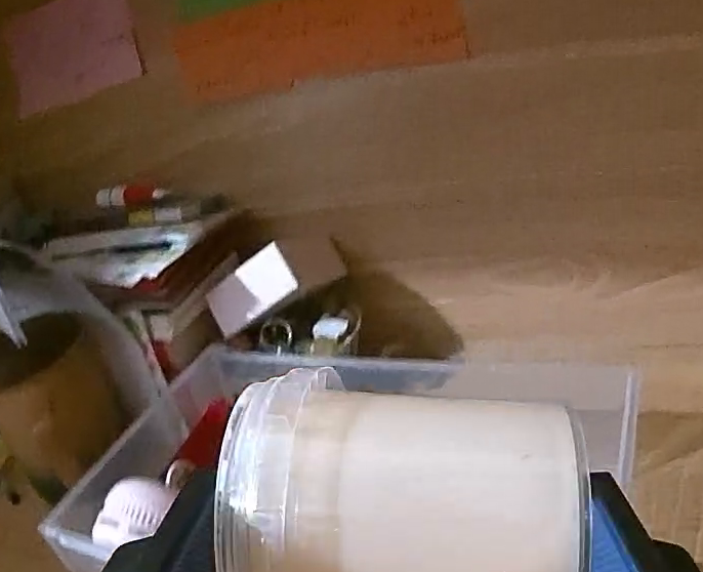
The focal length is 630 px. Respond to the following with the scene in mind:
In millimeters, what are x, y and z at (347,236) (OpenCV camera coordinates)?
(-3, -35, 447)

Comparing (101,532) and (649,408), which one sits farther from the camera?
(649,408)

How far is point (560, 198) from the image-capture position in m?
0.381

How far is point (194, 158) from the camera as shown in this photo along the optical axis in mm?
459

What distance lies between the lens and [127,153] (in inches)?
18.77

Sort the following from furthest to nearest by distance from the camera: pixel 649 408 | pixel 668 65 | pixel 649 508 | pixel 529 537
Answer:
pixel 649 408 → pixel 668 65 → pixel 649 508 → pixel 529 537

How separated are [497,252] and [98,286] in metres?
0.261

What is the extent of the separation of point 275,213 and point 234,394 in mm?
138

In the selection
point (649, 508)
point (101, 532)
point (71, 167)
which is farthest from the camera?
point (71, 167)

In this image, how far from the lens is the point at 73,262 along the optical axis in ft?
1.336

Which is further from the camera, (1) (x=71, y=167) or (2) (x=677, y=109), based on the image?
(1) (x=71, y=167)

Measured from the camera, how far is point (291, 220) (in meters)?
0.457

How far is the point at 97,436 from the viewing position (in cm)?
39.4

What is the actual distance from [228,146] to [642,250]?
0.294 metres

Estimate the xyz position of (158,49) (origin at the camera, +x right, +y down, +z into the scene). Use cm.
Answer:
(-14.2, -17.3, 42.7)

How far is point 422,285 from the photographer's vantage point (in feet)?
1.456

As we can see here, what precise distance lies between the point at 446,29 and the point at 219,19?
0.155m

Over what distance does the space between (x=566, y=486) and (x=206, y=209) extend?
39.3 centimetres

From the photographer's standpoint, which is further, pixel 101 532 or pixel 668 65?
pixel 668 65

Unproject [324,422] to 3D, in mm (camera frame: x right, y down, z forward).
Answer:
(-5, 25, 114)

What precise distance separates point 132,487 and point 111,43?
335 mm

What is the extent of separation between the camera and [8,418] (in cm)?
35.9

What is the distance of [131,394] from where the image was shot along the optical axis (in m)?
0.435
